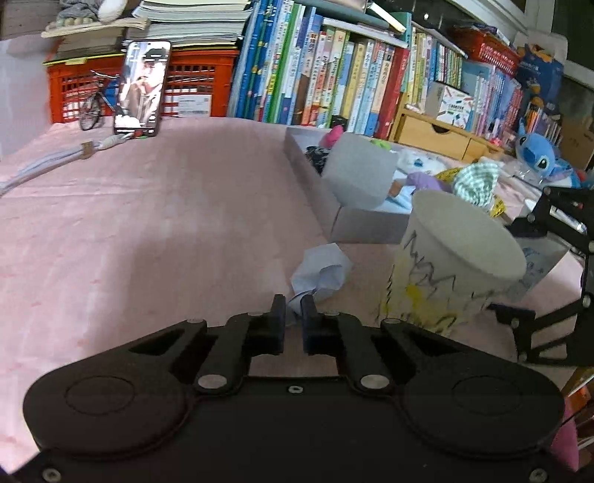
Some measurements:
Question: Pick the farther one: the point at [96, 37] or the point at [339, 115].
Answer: the point at [339, 115]

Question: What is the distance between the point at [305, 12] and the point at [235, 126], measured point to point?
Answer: 27 cm

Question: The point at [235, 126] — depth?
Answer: 43 cm

